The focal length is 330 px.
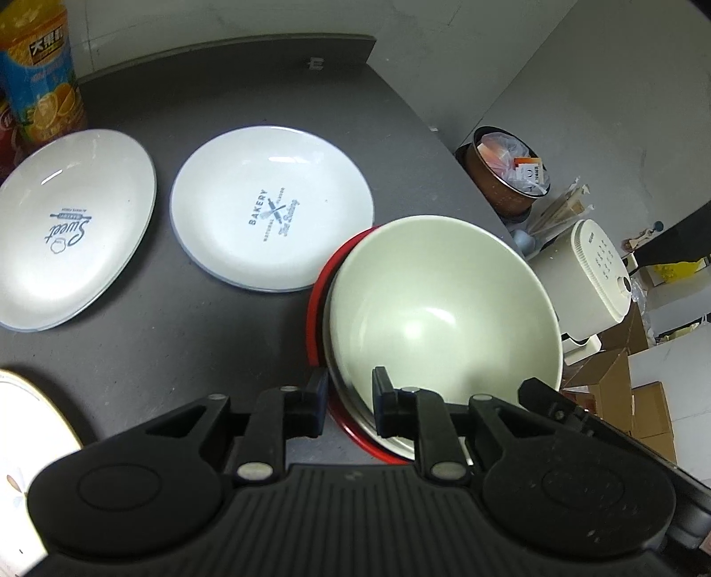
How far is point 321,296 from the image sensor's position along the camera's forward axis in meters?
0.176

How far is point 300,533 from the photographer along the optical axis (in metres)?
0.042

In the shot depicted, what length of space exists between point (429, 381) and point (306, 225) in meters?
0.162

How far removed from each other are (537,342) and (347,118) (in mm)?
325

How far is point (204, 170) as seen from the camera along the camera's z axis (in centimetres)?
24.4

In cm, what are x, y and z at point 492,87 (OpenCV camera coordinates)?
(36.8, -55.3, 70.1)

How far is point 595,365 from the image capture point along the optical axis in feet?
2.341

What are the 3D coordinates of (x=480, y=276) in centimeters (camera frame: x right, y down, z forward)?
(8.2, -1.1, 20.5)

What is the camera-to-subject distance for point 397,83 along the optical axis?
545mm

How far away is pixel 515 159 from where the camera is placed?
0.650m

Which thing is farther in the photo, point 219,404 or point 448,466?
point 219,404

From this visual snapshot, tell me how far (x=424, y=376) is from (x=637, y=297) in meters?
1.377

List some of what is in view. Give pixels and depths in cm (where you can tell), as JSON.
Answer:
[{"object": "red bowl", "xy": [321, 306], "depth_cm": 17.3}, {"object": "orange juice bottle", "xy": [40, 80]}, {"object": "large pale green bowl", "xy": [440, 306], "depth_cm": 21.8}]

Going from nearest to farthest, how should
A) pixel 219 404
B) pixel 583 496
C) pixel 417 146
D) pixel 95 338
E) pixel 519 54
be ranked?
pixel 583 496, pixel 219 404, pixel 95 338, pixel 417 146, pixel 519 54

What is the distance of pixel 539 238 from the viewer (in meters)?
0.748

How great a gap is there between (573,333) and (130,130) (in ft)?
2.403

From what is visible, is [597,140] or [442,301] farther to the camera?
[597,140]

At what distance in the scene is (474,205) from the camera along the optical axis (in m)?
0.372
